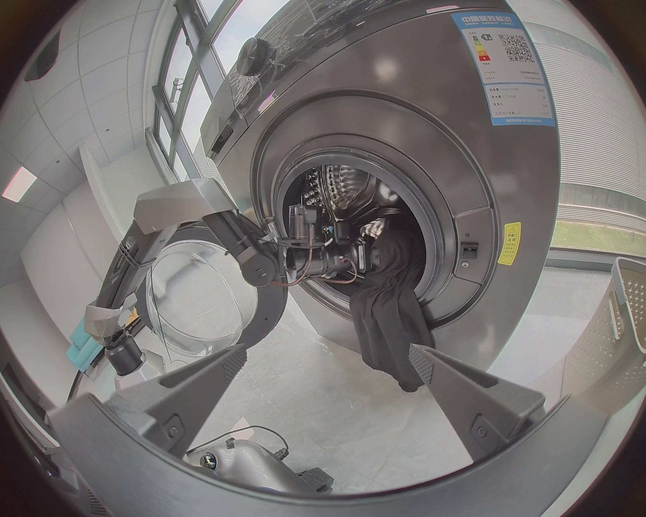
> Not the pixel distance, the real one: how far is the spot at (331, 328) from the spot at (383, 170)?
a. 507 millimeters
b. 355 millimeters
a
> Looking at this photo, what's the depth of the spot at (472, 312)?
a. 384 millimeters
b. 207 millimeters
b
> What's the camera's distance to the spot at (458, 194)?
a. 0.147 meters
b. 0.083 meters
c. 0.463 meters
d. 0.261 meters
a
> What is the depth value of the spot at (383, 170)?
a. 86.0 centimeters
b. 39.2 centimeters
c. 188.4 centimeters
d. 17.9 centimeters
d
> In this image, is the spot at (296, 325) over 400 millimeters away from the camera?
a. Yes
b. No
a
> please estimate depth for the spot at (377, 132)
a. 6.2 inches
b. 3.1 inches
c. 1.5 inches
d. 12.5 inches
a
